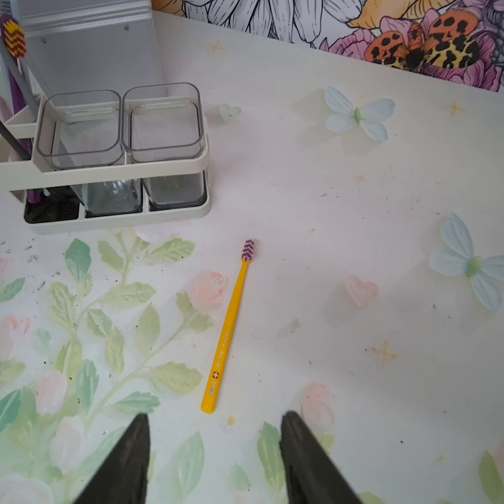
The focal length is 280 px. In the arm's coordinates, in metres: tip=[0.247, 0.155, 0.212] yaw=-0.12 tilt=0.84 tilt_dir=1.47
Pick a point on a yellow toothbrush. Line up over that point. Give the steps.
Yellow toothbrush: at (218, 366)
Where the gripper would land: (220, 396)
Error right in the picture ≈ -0.002 m
Error up in the picture ≈ 0.026 m
Picture right, in the arm's axes = (cos(yaw), sin(yaw)) = (cos(-0.12), sin(-0.12)) = (0.993, -0.120)
Picture up, in the arm's axes = (-sin(yaw), cos(yaw)) = (0.120, 0.993)
Move = error right · picture right + error up · picture up = -0.002 · (0.993, -0.120) + 0.026 · (0.120, 0.993) = (0.001, 0.026) m
Target = tip + move = (0.247, 0.155) + (0.001, 0.026) = (0.248, 0.181) m
Distance to move = √(0.001² + 0.026²) = 0.026 m
Already lined up (within 0.02 m)? 0.026 ≥ 0.02, so no
